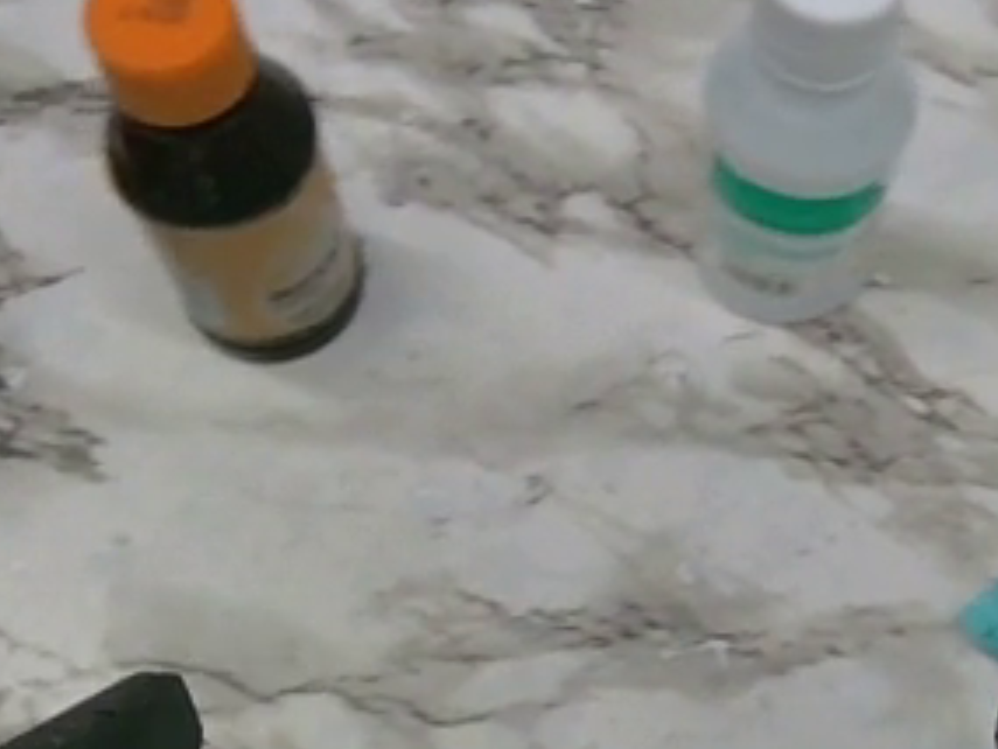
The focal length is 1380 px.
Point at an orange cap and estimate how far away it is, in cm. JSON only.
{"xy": [166, 29], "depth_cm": 25.2}
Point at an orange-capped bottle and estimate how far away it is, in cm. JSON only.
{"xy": [218, 169], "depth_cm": 27.2}
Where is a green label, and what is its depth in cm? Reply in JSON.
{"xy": [786, 215], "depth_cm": 30.2}
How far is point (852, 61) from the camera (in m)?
0.27
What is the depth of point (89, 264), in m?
0.35
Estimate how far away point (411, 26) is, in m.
0.38
